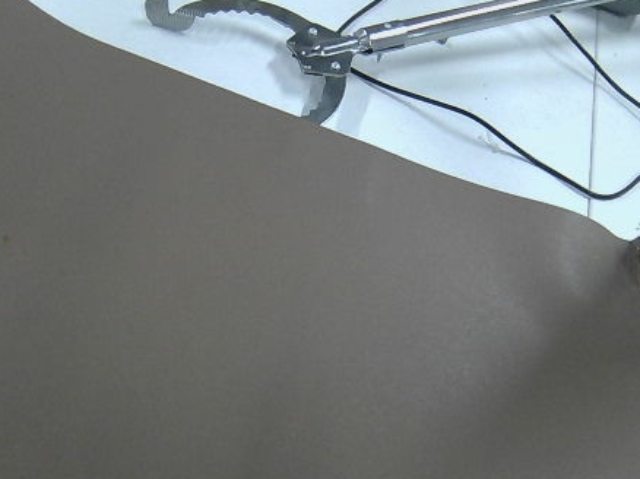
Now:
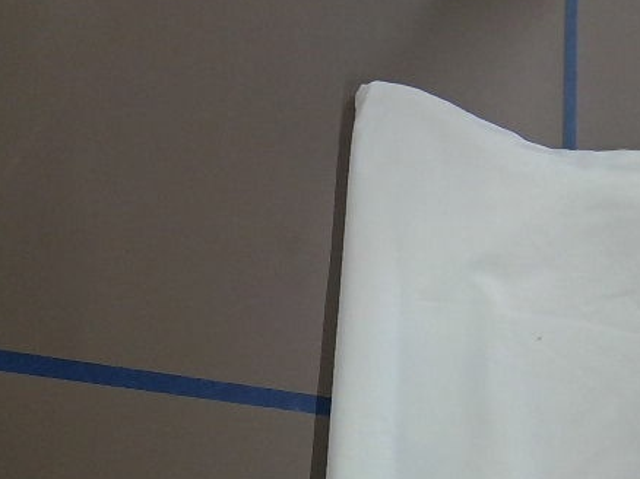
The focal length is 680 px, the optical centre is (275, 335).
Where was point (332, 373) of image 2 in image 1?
out of view
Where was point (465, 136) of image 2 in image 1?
out of view
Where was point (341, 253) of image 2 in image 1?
out of view
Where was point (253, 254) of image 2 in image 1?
out of view
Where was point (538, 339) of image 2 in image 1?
out of view
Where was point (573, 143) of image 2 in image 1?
out of view
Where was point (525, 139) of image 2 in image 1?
out of view
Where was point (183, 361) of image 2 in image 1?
out of view
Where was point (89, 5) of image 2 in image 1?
out of view
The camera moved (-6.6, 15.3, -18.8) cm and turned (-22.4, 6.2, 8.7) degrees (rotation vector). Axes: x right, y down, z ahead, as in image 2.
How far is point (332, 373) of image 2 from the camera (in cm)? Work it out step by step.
Match in image 1: out of view, so can't triangulate
Depth ~ 36.8 cm
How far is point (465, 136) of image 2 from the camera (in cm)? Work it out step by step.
Match in image 1: out of view, so can't triangulate
Depth ~ 41.6 cm
